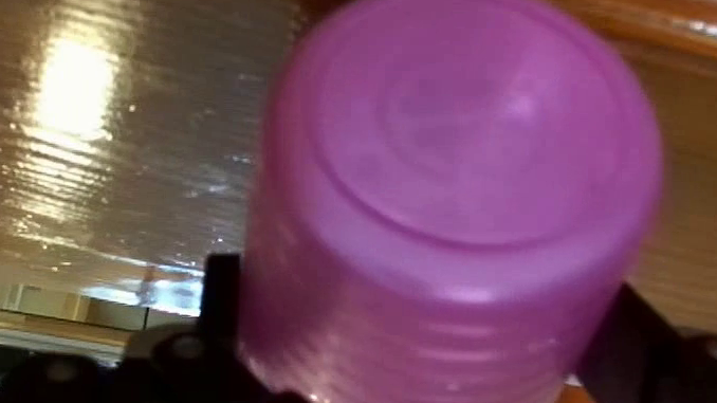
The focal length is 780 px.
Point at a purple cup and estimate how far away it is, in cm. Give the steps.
Position in the image: (458, 181)
Edge pixels: (263, 126), (606, 308)
Span in the image = √((606 - 263)² + (308 - 126)²) = 388 px
True span ≈ 6.4 cm
Distance = focal length × true span / span in the image = 780 × 6.4 / 388 = 12.9 cm
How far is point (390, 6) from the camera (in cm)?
13.0
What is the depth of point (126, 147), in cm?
20.6
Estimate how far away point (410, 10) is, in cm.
13.0
